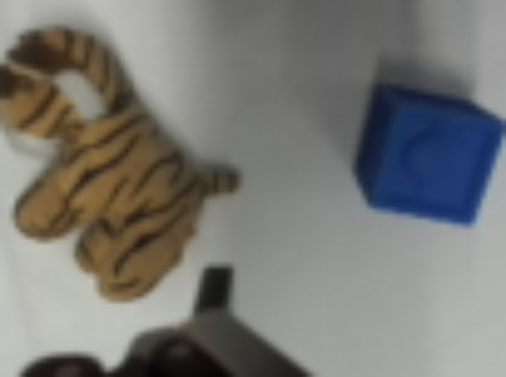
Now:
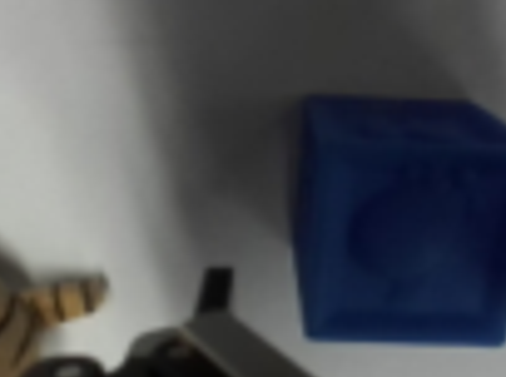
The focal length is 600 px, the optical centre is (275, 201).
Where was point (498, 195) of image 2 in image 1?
[477, 142]
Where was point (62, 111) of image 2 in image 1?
[240, 71]
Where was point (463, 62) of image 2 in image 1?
[466, 77]
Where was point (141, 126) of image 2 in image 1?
[282, 86]
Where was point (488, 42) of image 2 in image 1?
[481, 68]
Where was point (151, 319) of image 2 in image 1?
[262, 203]
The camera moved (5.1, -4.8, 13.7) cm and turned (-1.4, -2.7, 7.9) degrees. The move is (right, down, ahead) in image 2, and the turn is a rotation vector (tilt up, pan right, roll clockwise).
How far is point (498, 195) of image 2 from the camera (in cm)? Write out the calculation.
Match in image 1: (477, 142)
Lens distortion: small
Corrected for the turn = (477, 142) rotated by (1.4, 2.7, -7.9) degrees = (498, 96)
Shift in y = 96 - 195 = -99 px
Pixels from centre = 96 - 201 = -105 px
Depth = (focal length × move down - pixels from centre × move ahead) / shift = (600 × (-4.8) - (-105) × 13.7) / (-99) = (-2880 - (-1438.5)) / (-99) = -1441.5 / (-99) = 14.6 cm
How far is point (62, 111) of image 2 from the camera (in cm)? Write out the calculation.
Match in image 1: (240, 71)
Lens distortion: small
Corrected for the turn = (240, 71) rotated by (1.4, 2.7, -7.9) degrees = (250, 60)
Shift in x = 250 - 62 = 188 px
Pixels from centre = 250 - 275 = -25 px
Depth = (focal length × move right - pixels from centre × move ahead) / shift = (600 × 5.1 - (-25) × 13.7) / 188 = (3060 - (-342.5)) / 188 = 3402.5 / 188 = 18.1 cm
